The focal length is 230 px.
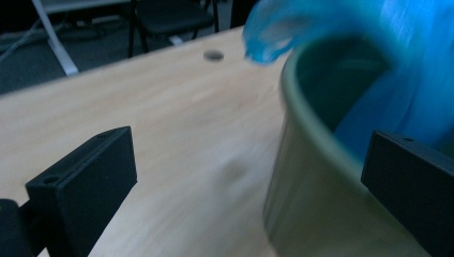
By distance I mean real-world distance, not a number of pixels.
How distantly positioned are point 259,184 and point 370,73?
0.627 ft

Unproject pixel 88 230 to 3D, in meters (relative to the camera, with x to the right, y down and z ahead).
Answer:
(-0.038, 0.028, 0.063)

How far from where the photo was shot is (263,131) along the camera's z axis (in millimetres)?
401

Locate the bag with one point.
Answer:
(411, 64)

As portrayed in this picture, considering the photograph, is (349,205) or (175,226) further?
(175,226)

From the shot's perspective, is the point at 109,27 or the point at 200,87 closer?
the point at 200,87

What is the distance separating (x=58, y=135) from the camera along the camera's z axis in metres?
0.35

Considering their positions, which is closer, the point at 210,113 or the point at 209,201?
the point at 209,201

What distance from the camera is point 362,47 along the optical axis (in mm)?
219

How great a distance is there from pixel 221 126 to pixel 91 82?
270mm

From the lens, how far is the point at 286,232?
0.22m

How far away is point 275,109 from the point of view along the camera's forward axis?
0.44m

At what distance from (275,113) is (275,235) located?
0.24 meters

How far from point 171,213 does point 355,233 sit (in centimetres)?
21.0

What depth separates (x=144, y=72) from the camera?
0.49 meters

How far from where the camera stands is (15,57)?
4.968 feet

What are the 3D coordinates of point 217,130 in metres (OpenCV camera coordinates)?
(-0.017, 0.002, 0.391)

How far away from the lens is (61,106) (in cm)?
39.5
